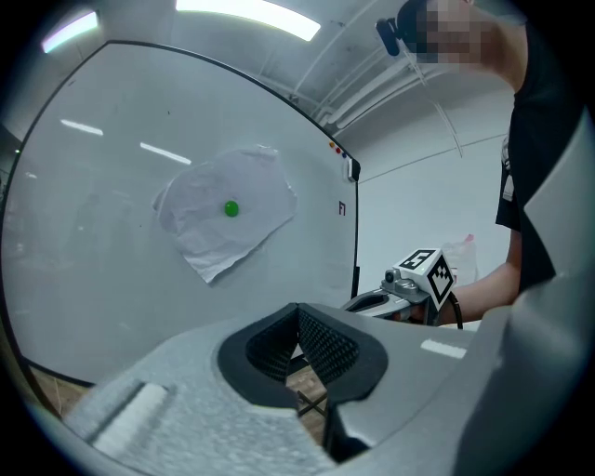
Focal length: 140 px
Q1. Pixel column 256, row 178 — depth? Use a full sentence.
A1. The distance between the lens and pixel column 256, row 178 is 0.315m.

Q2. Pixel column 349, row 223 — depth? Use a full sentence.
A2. The distance between the lens and pixel column 349, row 223 is 0.635m.

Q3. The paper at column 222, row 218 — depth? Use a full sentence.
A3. The distance between the lens and the paper at column 222, row 218 is 0.277m.

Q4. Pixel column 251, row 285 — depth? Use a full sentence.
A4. The distance between the lens and pixel column 251, row 285 is 0.317m.

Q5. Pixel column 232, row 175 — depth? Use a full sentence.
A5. The distance between the lens and pixel column 232, row 175 is 0.284m.

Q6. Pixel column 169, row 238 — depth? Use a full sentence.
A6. The distance between the lens and pixel column 169, row 238 is 0.207m.

